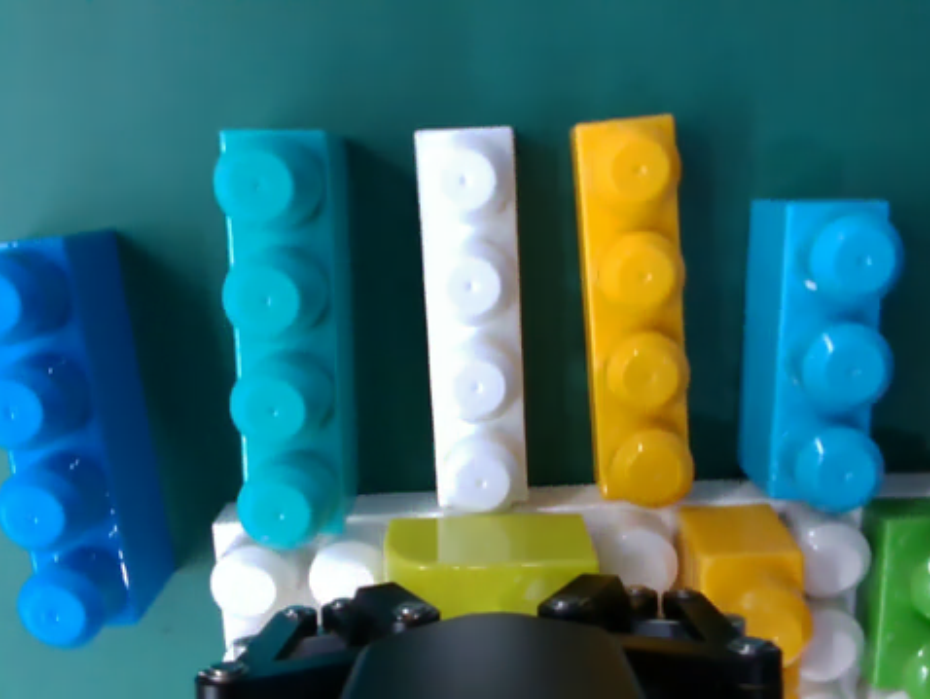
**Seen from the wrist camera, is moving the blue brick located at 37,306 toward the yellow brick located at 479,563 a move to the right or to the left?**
right

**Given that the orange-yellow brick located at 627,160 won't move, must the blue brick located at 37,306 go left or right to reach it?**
right

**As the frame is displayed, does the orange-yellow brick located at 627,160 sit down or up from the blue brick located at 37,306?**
up

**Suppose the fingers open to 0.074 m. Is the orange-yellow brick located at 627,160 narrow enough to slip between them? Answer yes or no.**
Yes

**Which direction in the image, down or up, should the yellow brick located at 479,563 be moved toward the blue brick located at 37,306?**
up

